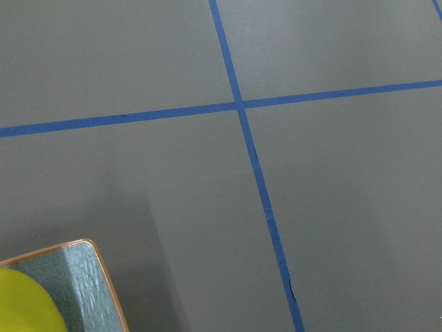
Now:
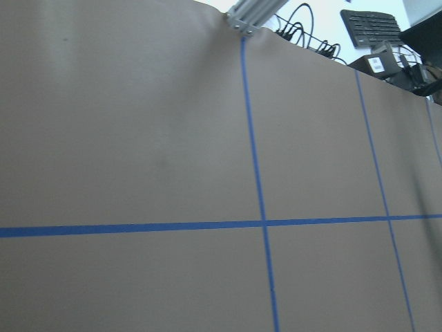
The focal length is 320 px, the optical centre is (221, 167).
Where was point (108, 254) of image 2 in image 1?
[347, 113]
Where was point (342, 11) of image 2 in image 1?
out of view
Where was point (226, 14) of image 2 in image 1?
out of view
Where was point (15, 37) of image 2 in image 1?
out of view
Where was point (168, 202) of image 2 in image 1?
[379, 67]
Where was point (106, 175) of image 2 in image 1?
[324, 49]
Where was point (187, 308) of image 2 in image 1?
[422, 155]
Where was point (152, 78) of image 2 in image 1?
out of view
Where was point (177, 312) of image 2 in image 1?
[415, 158]
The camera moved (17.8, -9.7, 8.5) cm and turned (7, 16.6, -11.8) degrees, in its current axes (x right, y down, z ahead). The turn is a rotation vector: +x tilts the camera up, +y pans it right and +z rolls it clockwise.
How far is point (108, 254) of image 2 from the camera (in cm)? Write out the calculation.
Same point in image 1: (347, 113)
Lens distortion: small
Corrected for the turn = (347, 113) rotated by (-7, -16.6, 11.8) degrees = (252, 171)
Shift in x = 252 − 108 = 144 px
Pixels from centre = 252 − 221 = 31 px
Depth = (focal length × move right − pixels from centre × move ahead) ÷ shift = (320 × 17.8 − 31 × 8.5) ÷ 144 = (5696 − 263.5) ÷ 144 = 5432.5 ÷ 144 = 37.7 cm
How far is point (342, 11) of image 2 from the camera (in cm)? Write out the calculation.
Same point in image 1: out of view, so can't triangulate
Depth by eye ≈ 113.9 cm
